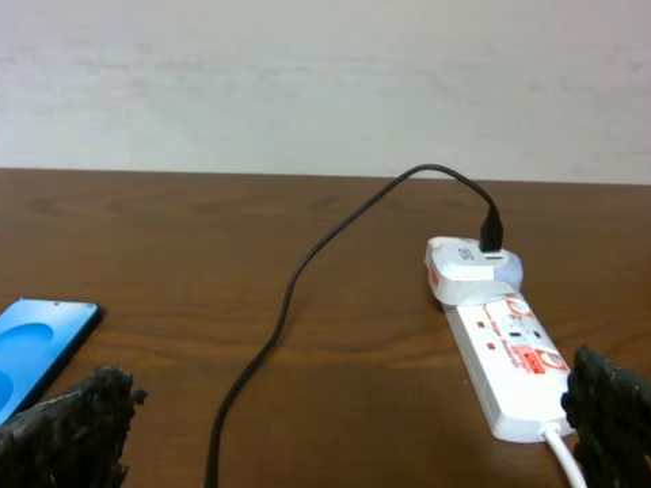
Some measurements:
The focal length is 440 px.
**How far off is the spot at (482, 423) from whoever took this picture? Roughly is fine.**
11 in or so.

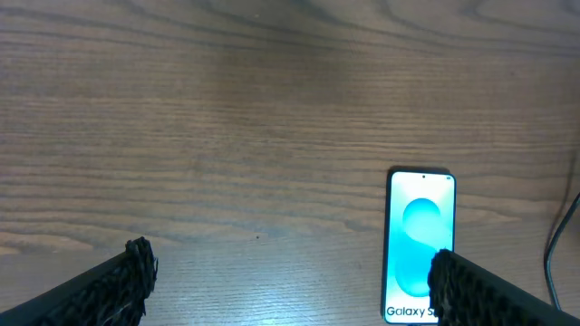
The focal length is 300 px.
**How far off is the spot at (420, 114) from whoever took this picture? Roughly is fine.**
13 in or so.

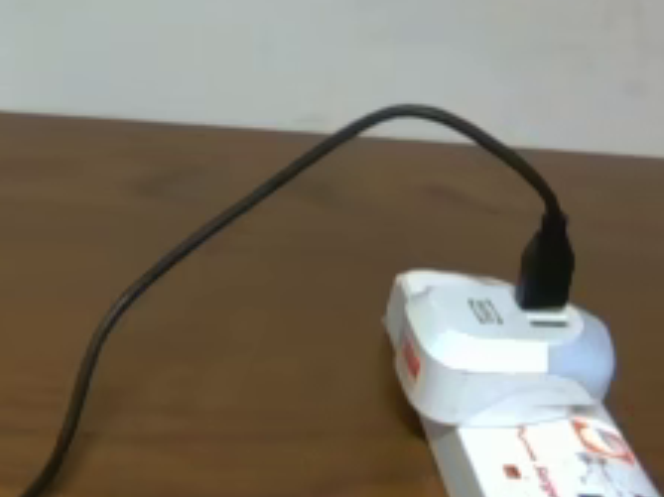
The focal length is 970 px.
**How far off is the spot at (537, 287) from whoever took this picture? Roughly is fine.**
15 in or so.

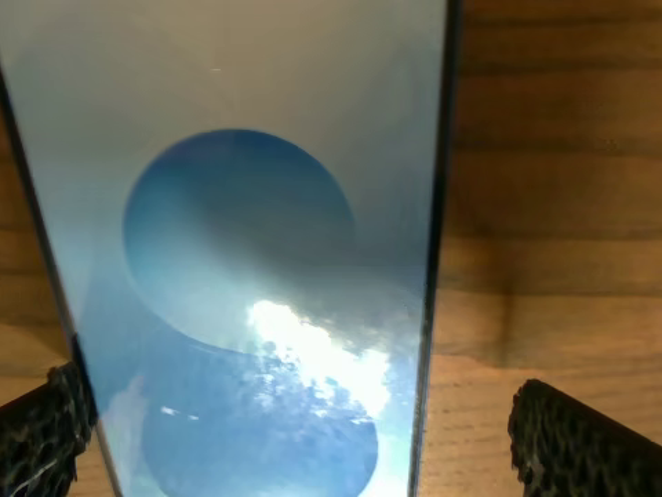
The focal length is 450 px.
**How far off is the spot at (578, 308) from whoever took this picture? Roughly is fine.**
4 in or so.

